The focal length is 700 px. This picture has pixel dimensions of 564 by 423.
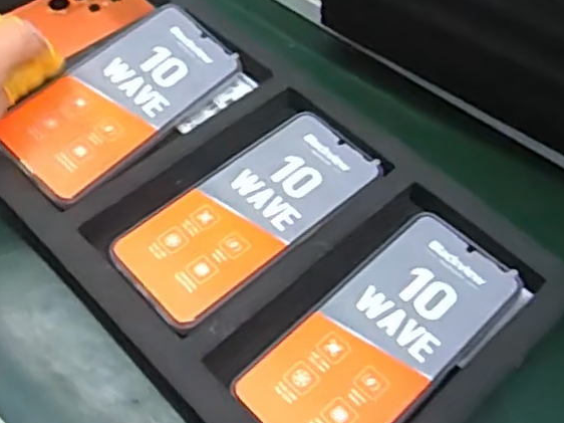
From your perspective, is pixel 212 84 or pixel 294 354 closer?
pixel 294 354

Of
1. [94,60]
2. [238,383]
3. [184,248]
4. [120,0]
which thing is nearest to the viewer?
[238,383]

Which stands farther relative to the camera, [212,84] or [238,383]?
[212,84]

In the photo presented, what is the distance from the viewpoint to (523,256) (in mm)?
422

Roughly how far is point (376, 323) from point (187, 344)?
108 mm

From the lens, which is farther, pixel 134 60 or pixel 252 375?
pixel 134 60

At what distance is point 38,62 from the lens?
45.2cm

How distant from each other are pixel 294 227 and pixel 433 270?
88 mm

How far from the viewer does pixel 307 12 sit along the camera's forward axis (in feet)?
1.907

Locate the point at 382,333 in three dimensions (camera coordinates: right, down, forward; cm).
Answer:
(5.7, 6.9, 39.6)

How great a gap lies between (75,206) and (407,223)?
0.209 m

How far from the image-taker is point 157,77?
1.650ft

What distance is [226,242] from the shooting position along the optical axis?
0.430 m

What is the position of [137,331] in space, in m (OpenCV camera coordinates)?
(-0.080, 0.067, 0.390)

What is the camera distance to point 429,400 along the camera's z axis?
368mm

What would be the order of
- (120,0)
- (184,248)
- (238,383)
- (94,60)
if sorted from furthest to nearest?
(120,0) → (94,60) → (184,248) → (238,383)

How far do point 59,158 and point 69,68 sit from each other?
74mm

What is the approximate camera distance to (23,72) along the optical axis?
44.4cm

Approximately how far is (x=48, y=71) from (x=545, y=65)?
319 millimetres

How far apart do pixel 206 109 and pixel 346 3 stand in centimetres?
12.7

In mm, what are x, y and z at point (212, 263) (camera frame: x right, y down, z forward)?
(-42, 31, 422)

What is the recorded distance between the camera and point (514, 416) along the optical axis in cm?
39.1

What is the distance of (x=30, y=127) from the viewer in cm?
46.4
